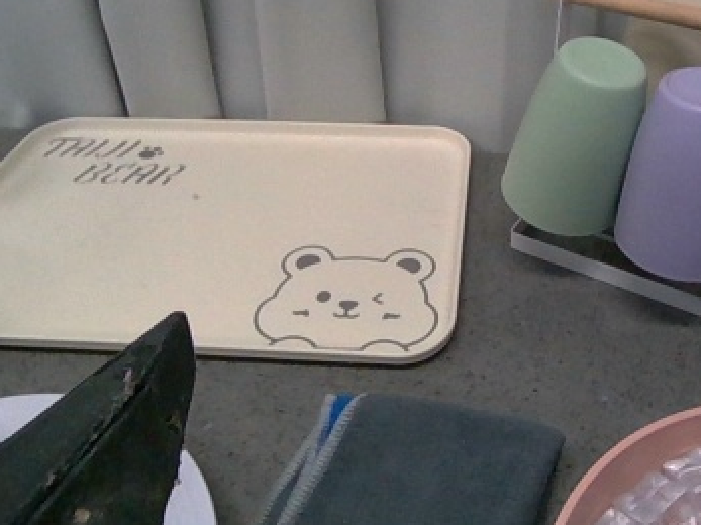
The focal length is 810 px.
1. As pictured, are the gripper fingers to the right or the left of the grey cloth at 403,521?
right
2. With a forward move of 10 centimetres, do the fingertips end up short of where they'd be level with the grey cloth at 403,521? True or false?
True
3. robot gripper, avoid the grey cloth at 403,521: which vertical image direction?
up
